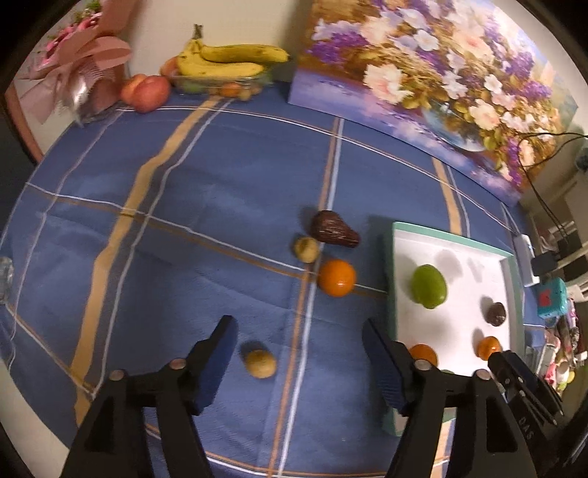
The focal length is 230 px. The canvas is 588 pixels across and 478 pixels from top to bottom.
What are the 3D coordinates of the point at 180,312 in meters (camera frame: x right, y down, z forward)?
(-0.108, 0.050, 0.183)

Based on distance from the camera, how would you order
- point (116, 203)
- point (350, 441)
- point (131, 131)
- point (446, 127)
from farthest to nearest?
point (446, 127) → point (131, 131) → point (116, 203) → point (350, 441)

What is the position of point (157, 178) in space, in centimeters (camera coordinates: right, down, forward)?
(-17.2, -9.8, 22.6)

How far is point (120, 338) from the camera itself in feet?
0.526

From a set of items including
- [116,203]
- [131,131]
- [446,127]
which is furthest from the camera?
[446,127]

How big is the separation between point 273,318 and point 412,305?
151 millimetres

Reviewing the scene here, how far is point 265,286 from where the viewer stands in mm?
208

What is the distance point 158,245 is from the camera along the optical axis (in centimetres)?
20.1

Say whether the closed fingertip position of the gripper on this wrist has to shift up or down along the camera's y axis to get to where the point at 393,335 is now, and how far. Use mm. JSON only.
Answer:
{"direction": "down", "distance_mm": 38}

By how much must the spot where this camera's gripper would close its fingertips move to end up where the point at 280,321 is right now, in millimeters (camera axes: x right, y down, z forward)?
(-14, 23, 68)

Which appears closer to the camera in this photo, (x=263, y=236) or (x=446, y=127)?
(x=263, y=236)

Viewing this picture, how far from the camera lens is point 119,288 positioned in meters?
0.176

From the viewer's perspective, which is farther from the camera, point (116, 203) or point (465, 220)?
point (465, 220)

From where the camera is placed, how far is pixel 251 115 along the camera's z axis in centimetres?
29.4

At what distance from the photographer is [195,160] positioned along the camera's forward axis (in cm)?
24.4

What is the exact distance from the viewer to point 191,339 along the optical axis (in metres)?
0.177

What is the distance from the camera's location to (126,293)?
0.177 m

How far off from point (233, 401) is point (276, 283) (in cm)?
11.8

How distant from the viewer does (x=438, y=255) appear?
10.05 inches

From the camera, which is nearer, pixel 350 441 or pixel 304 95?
pixel 350 441

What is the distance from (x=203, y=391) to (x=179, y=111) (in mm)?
397

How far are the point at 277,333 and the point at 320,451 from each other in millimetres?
128

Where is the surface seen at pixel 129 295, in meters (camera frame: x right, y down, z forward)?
(-0.167, 0.037, 0.177)

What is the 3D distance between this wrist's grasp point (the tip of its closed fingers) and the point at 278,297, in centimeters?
7.8

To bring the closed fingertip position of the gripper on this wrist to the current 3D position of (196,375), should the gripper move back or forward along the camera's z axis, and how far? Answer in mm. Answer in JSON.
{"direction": "back", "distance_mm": 65}

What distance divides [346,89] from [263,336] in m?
0.374

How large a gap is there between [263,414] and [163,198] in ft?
0.810
